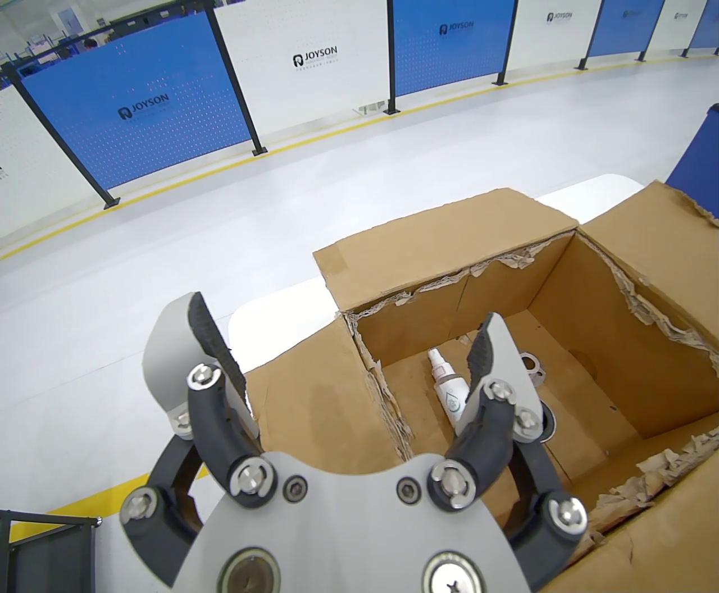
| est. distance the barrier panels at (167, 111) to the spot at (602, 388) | 9.8 feet. |
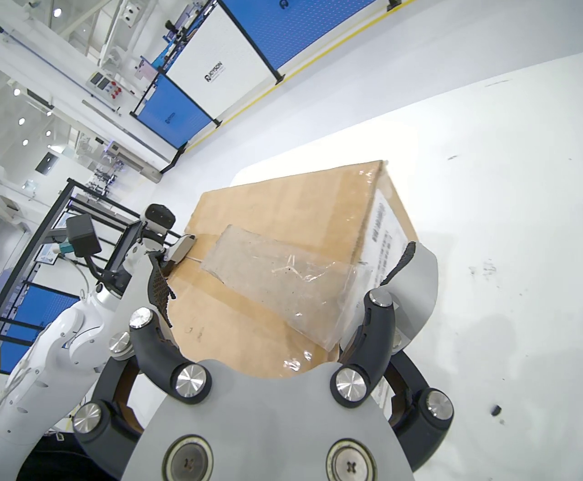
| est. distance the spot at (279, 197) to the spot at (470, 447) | 1.0 feet. |
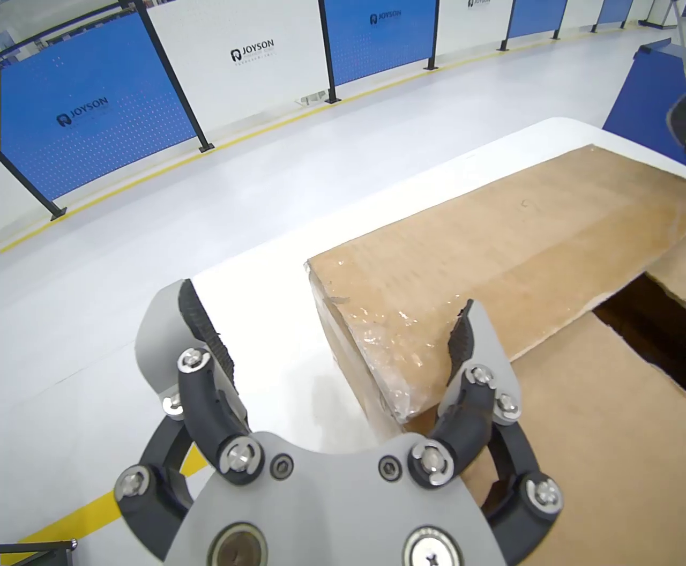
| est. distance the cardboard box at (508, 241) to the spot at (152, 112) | 9.4 feet. |
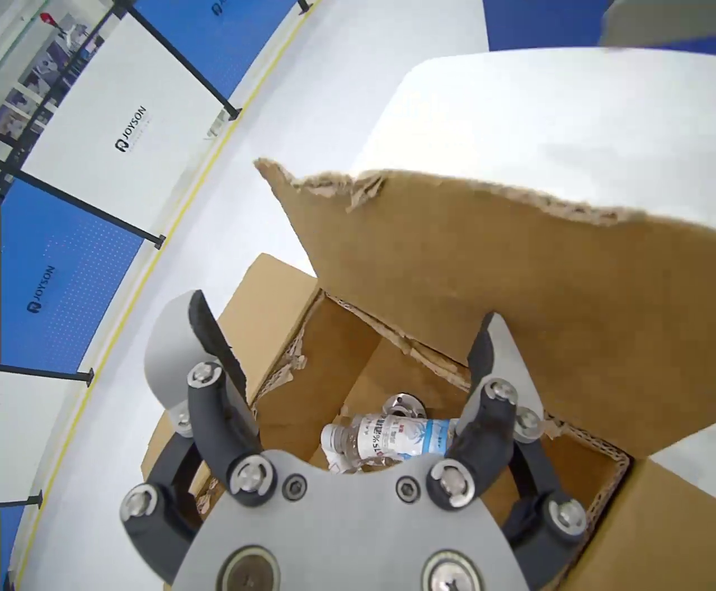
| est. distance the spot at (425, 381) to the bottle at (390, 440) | 0.3 feet. |
